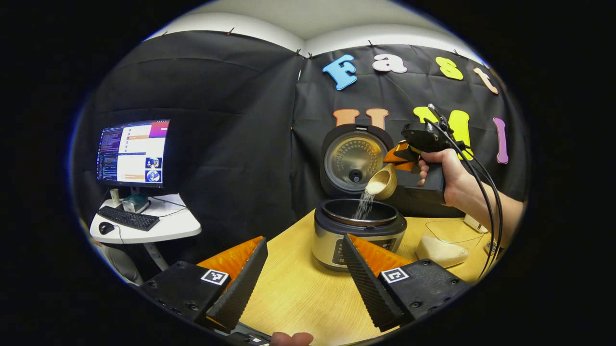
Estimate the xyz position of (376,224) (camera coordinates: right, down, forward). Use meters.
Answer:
(0.134, 0.109, 0.261)

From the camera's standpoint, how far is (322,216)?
316mm

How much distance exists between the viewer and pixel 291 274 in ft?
0.905

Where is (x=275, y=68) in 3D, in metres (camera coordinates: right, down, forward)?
(-0.220, -0.837, 0.806)

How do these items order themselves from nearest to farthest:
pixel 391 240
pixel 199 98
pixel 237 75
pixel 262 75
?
pixel 391 240
pixel 199 98
pixel 237 75
pixel 262 75

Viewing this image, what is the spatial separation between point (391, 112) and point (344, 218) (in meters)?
0.714

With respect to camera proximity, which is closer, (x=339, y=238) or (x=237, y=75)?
(x=339, y=238)

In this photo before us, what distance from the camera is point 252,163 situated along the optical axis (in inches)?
31.98

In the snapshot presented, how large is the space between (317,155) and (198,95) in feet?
2.555

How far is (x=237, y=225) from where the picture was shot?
0.769 m

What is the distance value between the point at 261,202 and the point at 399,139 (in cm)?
85.7

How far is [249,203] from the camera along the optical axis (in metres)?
0.814

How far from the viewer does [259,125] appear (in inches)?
32.05

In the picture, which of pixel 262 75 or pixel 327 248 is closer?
pixel 327 248

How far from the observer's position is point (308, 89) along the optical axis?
3.019 feet

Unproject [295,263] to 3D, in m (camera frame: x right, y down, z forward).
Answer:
(-0.029, 0.253, 0.322)

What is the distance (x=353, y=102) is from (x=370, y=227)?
821mm

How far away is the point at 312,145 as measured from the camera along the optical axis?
87.9cm

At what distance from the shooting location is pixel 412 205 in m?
0.627

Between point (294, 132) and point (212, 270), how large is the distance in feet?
3.076

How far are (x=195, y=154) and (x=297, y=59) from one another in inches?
43.59

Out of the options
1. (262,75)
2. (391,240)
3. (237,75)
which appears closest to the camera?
(391,240)

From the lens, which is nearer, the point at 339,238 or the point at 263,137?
the point at 339,238
